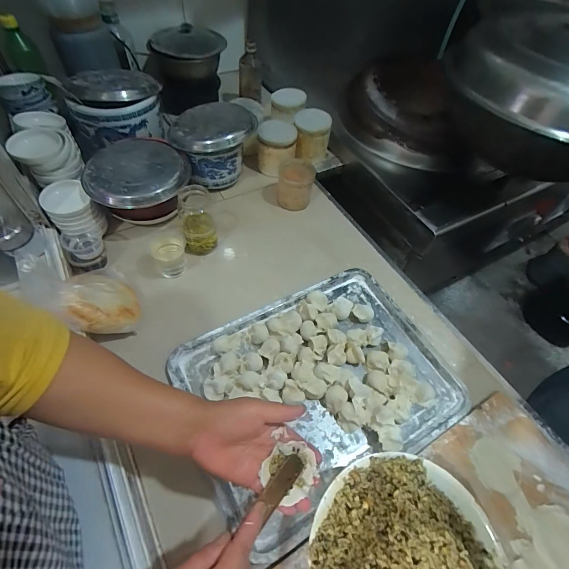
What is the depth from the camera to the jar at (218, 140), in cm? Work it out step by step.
Opposite edges: (167, 133), (256, 133)
True span parallel to the image plane ≈ 21.3 cm
Span in pixels = 256 − 167 = 89 px
Focal length ≈ 330 px
Depth = focal length × true span / span in pixels = 330 × 21.3 / 89 = 79.0 cm
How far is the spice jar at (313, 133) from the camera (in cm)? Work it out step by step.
Opposite edges: (314, 107), (314, 165)
True span parallel to the image plane ≈ 15.7 cm
Span in pixels = 165 − 107 = 58 px
Depth = focal length × true span / span in pixels = 330 × 15.7 / 58 = 89.3 cm
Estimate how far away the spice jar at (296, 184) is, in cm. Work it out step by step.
Opposite edges: (296, 158), (296, 211)
True span parallel to the image plane ≈ 12.8 cm
Span in pixels = 211 − 158 = 53 px
Depth = focal length × true span / span in pixels = 330 × 12.8 / 53 = 79.7 cm
